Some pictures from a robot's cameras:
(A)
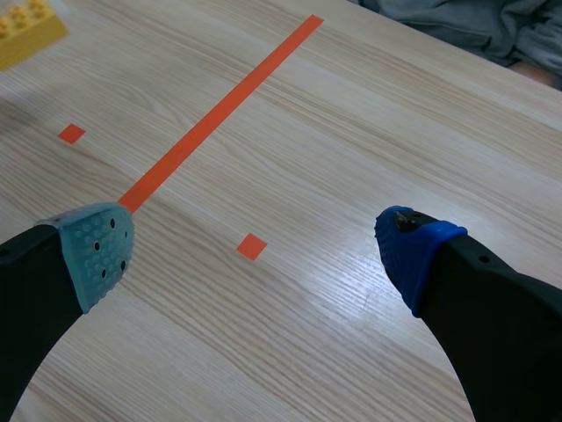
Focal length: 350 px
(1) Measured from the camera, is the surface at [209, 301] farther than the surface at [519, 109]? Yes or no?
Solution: no
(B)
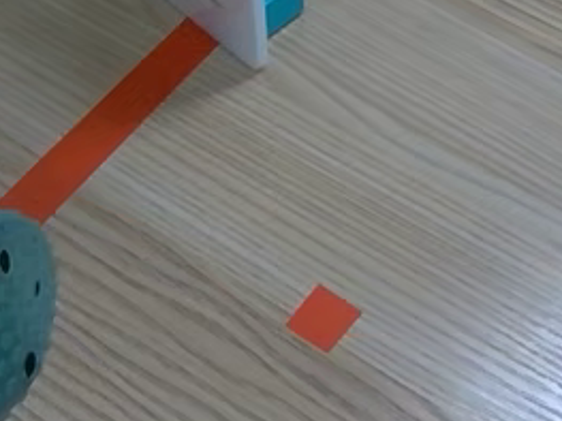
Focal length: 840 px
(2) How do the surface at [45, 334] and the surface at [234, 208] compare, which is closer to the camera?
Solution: the surface at [45, 334]
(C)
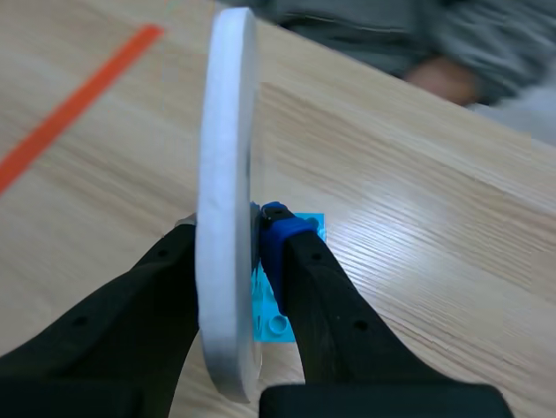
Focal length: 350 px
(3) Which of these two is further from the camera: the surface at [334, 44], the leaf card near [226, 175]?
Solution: the surface at [334, 44]
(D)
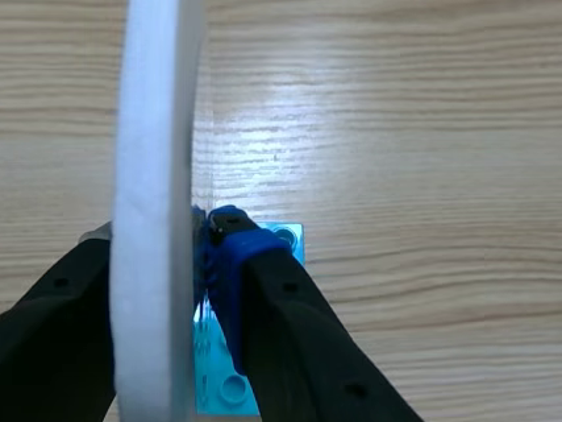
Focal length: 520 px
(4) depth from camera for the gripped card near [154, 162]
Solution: approximately 68 millimeters
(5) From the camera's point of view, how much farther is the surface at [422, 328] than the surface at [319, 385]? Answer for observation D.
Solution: approximately 146 millimeters
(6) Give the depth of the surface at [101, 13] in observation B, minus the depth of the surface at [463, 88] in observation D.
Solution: 120 millimeters
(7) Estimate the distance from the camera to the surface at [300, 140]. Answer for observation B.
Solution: approximately 340 millimeters
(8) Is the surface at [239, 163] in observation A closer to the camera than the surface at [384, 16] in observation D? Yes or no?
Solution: no
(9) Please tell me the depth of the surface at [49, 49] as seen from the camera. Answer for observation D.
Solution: approximately 226 millimeters
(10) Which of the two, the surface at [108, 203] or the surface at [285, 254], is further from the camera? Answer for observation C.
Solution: the surface at [108, 203]
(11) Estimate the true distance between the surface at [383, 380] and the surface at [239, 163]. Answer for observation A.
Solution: approximately 231 millimeters
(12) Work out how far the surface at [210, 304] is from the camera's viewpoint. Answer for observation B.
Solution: approximately 308 millimeters
